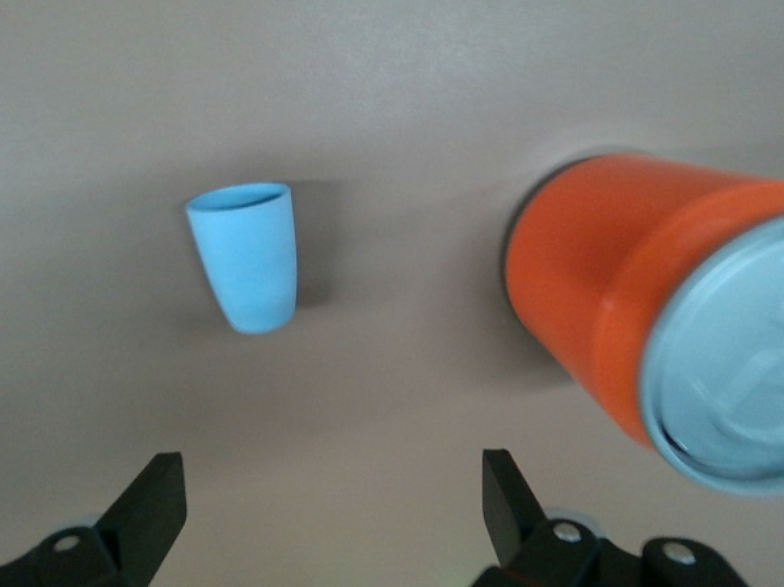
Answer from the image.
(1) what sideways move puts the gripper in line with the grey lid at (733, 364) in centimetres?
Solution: Right by 20.0 cm.
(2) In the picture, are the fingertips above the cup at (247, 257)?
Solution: No.
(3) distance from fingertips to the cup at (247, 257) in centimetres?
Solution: 22.9 cm.
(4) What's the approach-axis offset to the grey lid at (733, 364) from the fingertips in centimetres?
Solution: 9.3 cm.
